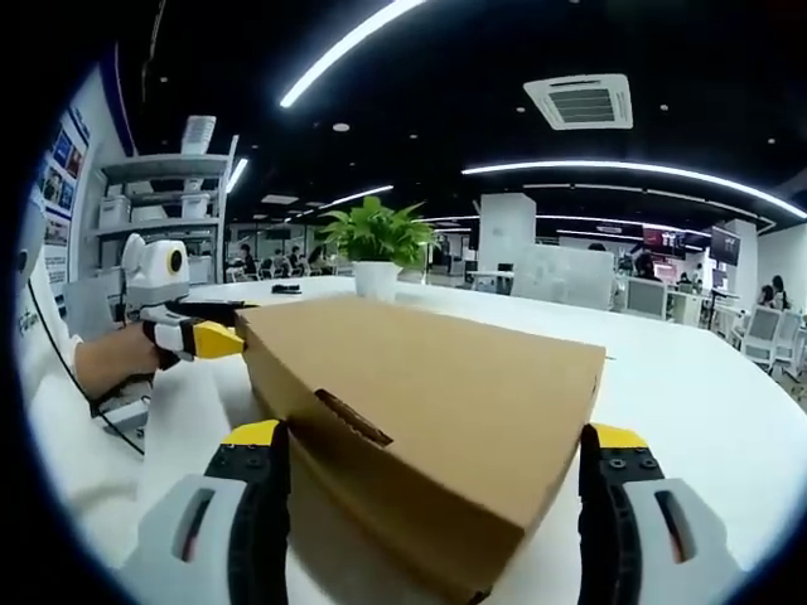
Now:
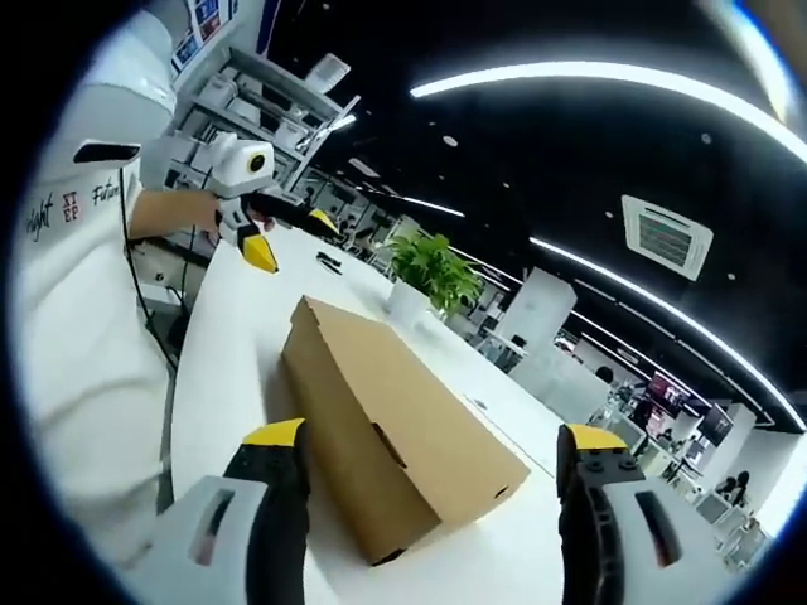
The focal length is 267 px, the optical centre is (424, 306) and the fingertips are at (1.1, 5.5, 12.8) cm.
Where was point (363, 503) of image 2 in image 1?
[406, 544]
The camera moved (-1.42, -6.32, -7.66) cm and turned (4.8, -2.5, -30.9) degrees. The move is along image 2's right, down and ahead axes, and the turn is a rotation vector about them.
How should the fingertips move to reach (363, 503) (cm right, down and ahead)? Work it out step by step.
Match in image 1: (406, 544)
Lens distortion: too large to triangulate
Depth by eye ≈ 15.2 cm
Right of the camera ≈ -4.4 cm
Down from the camera ≈ 14.4 cm
From the fingertips = (right, down, depth) - fingertips = (-4.4, 14.4, 15.2) - (1.1, 5.5, 12.8) = (-5.5, 8.9, 2.4) cm
Would the fingertips close on that exact spot? no
